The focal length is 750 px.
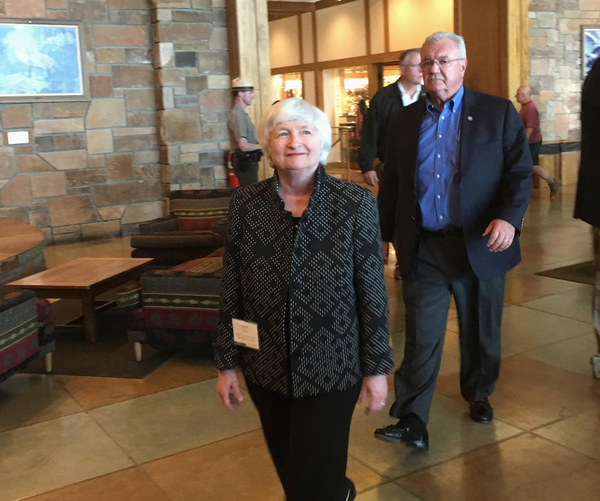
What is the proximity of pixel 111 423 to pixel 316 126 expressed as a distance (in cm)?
218

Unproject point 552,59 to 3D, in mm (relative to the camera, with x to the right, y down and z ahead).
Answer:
(4028, -3045, 12016)

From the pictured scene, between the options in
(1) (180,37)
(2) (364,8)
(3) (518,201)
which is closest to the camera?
(3) (518,201)

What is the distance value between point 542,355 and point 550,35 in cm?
907

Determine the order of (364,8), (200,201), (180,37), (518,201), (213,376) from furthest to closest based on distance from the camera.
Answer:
(364,8) > (180,37) > (200,201) > (213,376) > (518,201)

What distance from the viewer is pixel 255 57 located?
9.52 metres

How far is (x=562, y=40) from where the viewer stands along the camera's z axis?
39.8 ft

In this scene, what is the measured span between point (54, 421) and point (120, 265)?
1940 mm

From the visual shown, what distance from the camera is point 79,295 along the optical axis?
4.93m

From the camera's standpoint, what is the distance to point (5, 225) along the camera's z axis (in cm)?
792

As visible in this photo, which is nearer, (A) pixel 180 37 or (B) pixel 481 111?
(B) pixel 481 111

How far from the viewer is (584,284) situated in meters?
5.77

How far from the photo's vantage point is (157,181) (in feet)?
31.6

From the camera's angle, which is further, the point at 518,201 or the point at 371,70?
the point at 371,70

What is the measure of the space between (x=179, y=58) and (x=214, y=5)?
82 centimetres

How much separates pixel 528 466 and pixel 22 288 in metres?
3.56

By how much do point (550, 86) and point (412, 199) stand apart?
996cm

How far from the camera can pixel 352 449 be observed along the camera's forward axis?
319 centimetres

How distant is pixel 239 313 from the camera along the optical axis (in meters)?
2.16

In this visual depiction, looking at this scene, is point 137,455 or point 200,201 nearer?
point 137,455

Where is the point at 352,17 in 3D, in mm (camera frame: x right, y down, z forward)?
(1112, -4955, 16031)

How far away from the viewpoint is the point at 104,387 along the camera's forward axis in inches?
162

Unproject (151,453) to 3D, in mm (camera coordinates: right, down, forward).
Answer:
(-640, 876, 3244)
